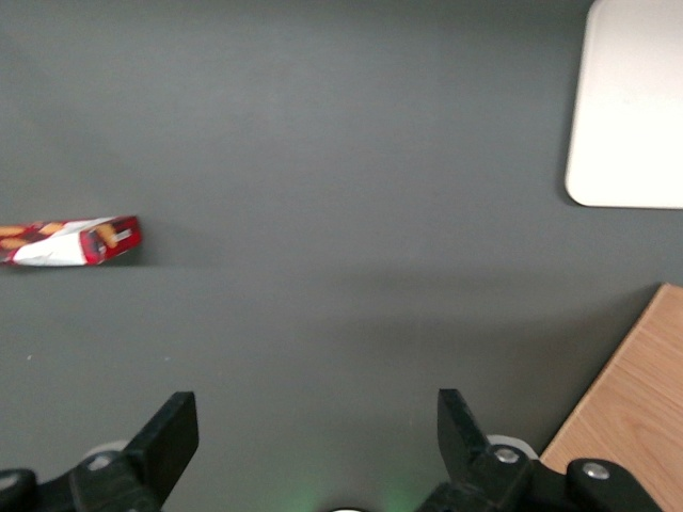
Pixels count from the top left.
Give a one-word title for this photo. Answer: Gripper
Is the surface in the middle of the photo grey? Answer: Yes, it's grey.
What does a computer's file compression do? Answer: It makes files take up less storage space.
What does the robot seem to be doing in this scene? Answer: Possibly reaching for an item
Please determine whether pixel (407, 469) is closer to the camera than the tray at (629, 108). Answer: no
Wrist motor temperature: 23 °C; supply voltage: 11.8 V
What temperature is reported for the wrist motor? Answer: The wrist motor temperature is 23 °C.
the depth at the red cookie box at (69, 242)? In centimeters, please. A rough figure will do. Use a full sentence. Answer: The estimated depth of the red cookie box at (69, 242) from the camera is 48 centimetres.
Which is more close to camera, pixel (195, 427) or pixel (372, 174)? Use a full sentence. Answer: Of pixel (195, 427) and pixel (372, 174), the shallower in depth is pixel (195, 427).
